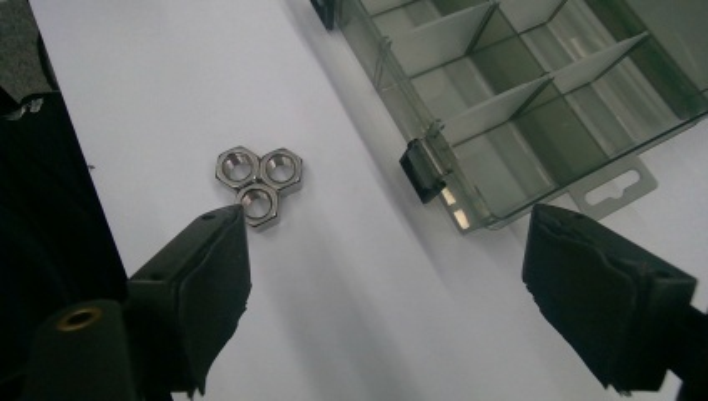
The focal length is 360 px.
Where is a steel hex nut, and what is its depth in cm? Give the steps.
Pixel: (259, 197)
Edge pixels: (252, 186), (270, 225)
Apparent size = √((270 − 252)² + (225 − 186)²) = 43 px
True size ≈ 2.2 cm
Distance from the camera = focal length × true size ÷ apparent size = 360 × 2.2 ÷ 43 = 18.4 cm
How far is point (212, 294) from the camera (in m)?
0.074
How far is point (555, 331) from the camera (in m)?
0.177
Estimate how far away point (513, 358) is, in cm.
17.2
